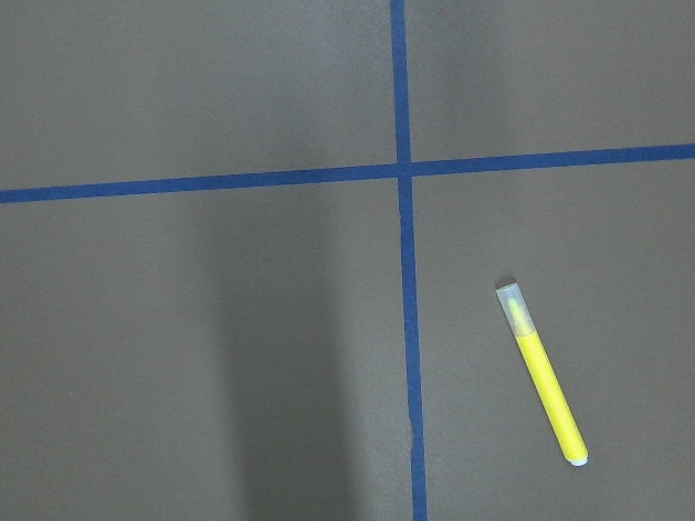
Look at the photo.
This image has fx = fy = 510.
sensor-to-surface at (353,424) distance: 37.9 cm
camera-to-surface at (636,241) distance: 35.6 cm
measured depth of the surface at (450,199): 36.7 cm
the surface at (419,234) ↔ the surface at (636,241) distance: 15.1 cm
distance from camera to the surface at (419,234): 37.0 cm
